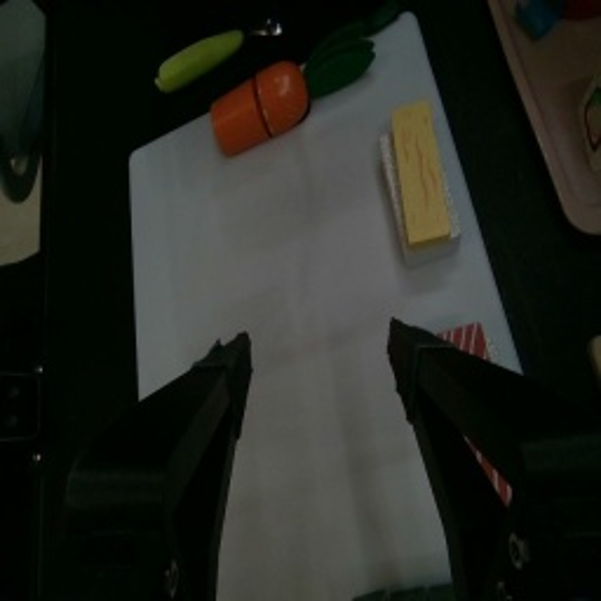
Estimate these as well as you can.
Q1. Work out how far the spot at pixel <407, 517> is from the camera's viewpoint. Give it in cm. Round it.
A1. 23 cm.

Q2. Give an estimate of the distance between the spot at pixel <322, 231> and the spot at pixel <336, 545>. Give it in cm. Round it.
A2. 17 cm.

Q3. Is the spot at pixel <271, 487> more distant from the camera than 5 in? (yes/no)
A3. Yes.

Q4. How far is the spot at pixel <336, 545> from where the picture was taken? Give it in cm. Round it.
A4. 24 cm.

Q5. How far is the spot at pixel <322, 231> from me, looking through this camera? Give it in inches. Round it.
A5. 12 in.

